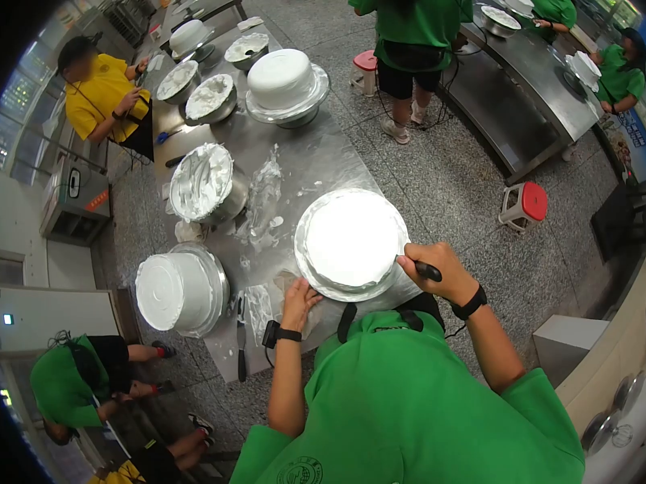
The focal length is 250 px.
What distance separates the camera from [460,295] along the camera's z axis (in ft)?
1.114

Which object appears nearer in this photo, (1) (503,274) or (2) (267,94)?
(2) (267,94)

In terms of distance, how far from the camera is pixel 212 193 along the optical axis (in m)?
0.605

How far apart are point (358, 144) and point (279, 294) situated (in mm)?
1192

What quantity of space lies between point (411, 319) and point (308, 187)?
0.496 metres

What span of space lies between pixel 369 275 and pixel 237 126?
30.69 inches

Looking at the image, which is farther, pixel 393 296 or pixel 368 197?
pixel 393 296

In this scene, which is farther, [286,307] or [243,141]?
[243,141]

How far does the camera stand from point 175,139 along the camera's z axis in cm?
90.8

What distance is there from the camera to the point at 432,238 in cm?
139.4

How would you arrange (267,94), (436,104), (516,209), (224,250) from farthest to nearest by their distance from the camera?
1. (436,104)
2. (516,209)
3. (224,250)
4. (267,94)

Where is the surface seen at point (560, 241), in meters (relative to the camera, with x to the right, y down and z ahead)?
(1.707, -0.013, 1.180)

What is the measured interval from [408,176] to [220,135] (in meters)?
1.132

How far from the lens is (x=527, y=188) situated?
3.537 feet

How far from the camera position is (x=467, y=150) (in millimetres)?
1404

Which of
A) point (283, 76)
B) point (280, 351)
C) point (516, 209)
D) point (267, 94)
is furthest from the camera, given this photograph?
point (516, 209)

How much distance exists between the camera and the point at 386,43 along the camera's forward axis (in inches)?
29.92

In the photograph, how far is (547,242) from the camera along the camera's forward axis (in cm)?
121.4

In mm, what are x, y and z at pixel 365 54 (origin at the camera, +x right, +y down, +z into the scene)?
(269, -1365, 1401)

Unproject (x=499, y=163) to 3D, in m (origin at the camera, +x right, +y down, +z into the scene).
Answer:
(1.184, -0.550, 1.316)

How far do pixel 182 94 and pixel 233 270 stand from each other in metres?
0.874

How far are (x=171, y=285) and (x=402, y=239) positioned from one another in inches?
23.54

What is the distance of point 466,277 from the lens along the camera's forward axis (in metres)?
0.346
